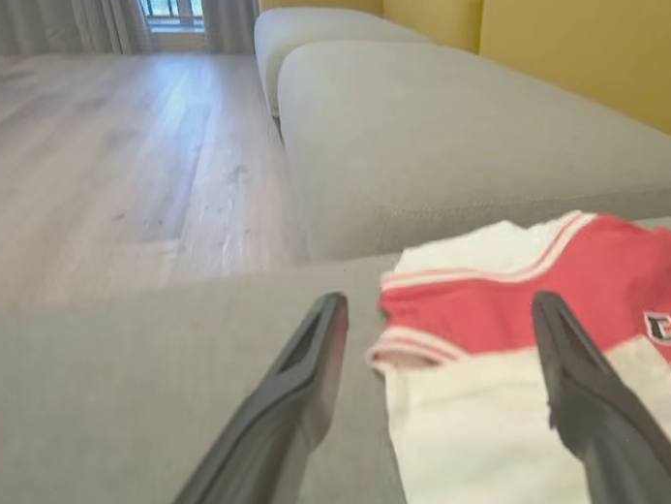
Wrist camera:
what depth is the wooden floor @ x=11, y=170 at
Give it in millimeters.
1512 mm
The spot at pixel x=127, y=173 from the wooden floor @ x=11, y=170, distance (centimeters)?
31.9 cm
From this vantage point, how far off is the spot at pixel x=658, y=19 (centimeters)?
71.4 cm
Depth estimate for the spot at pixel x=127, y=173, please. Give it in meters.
1.482 m
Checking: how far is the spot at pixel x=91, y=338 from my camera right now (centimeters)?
26.0 cm
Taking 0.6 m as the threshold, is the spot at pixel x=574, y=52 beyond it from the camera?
Yes
